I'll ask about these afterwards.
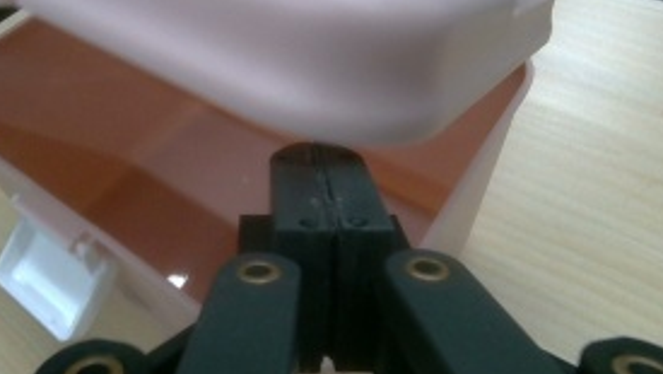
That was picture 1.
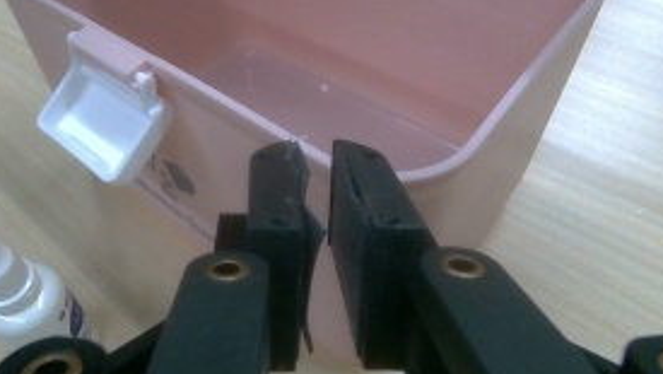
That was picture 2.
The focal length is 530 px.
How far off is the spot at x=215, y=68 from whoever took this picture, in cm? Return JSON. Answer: {"answer_cm": 34.9}
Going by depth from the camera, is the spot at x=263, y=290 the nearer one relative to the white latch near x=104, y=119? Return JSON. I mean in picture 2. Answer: {"answer": true}
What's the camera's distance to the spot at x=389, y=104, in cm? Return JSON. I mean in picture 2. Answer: {"answer_cm": 32.3}
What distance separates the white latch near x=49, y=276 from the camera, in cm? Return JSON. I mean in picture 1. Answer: {"answer_cm": 17.8}
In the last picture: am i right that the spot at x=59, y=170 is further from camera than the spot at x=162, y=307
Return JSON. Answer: {"answer": true}
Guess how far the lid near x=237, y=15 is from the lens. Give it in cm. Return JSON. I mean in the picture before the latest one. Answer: {"answer_cm": 7.8}
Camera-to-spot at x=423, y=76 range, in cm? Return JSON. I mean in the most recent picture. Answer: {"answer_cm": 29.8}
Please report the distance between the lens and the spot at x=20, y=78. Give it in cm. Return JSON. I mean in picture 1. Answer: {"answer_cm": 24.5}
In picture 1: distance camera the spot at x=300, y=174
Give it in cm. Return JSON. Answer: {"answer_cm": 9.0}
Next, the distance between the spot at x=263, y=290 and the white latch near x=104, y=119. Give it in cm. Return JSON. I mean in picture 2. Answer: {"answer_cm": 13.0}
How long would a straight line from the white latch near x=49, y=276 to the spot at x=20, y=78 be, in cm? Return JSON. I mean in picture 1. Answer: {"answer_cm": 12.4}
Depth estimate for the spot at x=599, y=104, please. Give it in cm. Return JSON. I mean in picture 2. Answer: {"answer_cm": 32.3}
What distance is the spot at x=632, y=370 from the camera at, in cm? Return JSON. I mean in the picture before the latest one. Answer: {"answer_cm": 6.1}
